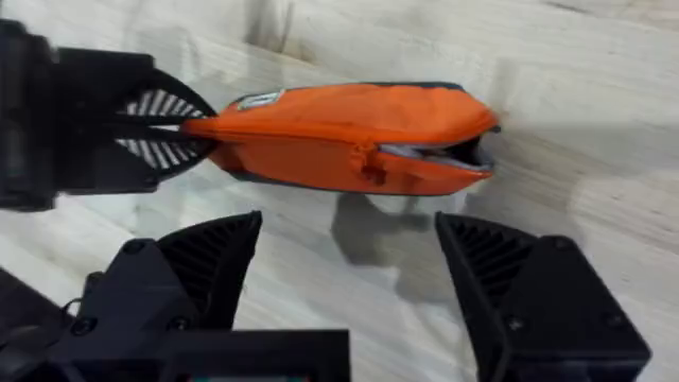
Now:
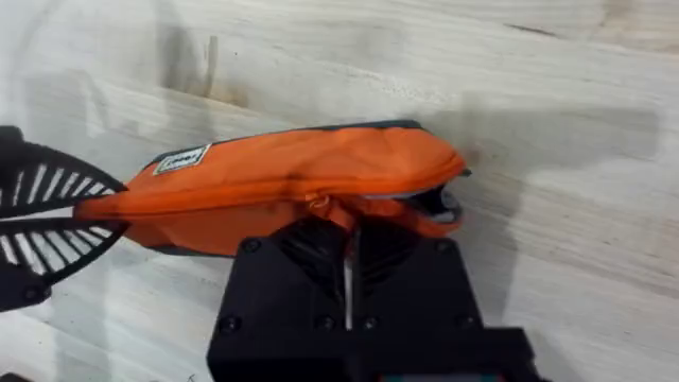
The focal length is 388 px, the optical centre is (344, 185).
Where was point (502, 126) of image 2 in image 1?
[530, 90]
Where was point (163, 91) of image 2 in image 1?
[246, 47]
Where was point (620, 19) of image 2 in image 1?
[647, 0]
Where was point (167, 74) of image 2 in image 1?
[250, 33]
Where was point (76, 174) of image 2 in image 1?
[184, 101]
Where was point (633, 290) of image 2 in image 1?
[635, 241]
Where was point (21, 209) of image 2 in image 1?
[145, 120]
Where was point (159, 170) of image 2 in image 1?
[242, 106]
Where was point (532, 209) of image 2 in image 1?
[549, 164]
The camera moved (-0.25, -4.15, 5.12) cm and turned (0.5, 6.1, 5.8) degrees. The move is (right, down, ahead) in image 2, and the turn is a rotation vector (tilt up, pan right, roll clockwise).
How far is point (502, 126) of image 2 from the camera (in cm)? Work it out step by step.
Same point in image 1: (530, 90)
Lens distortion: small
Without the rotation = (530, 90) rotated by (-0.5, -6.1, -5.8) degrees = (471, 82)
Disparity in y = 82 - 126 = -44 px
Pixels from centre = 82 - 185 = -103 px
Depth = (focal length · move down - pixels from centre · move ahead) / disparity = (388 · (-4.15) - (-103) · 5.12) / (-44) = (-1610.2 - (-527.36)) / (-44) = -1082.84 / (-44) = 24.6 cm
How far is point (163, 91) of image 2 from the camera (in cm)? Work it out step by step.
Same point in image 1: (246, 47)
Lens distortion: small
Without the rotation = (246, 47) rotated by (-0.5, -6.1, -5.8) degrees = (187, 59)
Disparity in y = 59 - 91 = -32 px
Pixels from centre = 59 - 185 = -126 px
Depth = (focal length · move down - pixels from centre · move ahead) / disparity = (388 · (-4.15) - (-126) · 5.12) / (-32) = (-1610.2 - (-645.12)) / (-32) = -965.08 / (-32) = 30.2 cm
